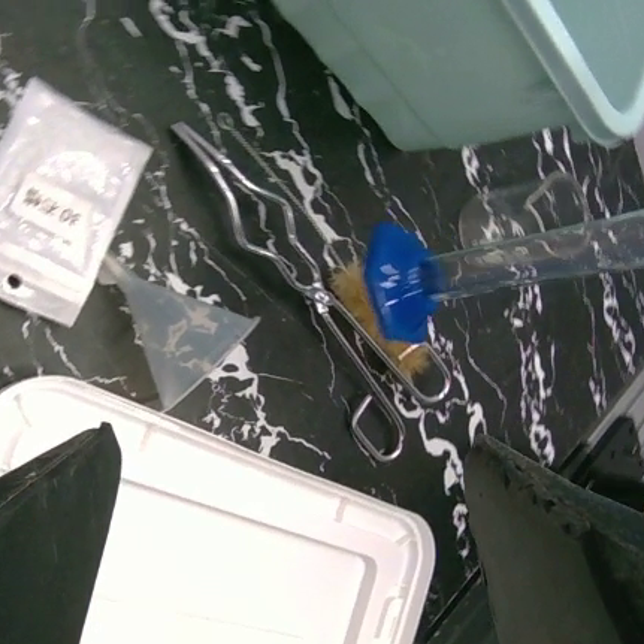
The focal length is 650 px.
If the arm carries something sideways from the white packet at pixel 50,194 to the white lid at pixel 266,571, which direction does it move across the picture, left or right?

right

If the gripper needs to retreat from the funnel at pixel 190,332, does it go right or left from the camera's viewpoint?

right

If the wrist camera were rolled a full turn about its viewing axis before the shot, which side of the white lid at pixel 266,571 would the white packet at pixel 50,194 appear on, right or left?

left

